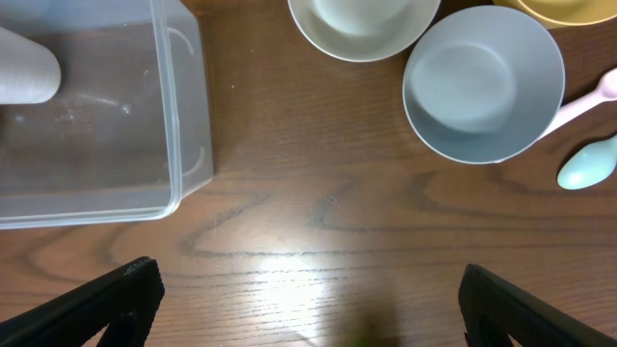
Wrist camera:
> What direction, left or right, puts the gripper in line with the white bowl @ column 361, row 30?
right
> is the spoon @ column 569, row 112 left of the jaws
No.
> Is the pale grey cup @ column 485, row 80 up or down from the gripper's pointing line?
up
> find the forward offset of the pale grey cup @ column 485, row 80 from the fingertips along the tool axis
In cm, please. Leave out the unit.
21.9
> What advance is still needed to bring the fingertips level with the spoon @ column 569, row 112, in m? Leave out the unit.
0.196
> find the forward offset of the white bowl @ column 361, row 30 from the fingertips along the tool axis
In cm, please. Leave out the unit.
24.2
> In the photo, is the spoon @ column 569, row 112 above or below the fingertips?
Above.
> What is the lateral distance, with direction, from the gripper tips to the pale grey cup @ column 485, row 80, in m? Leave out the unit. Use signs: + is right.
+0.161
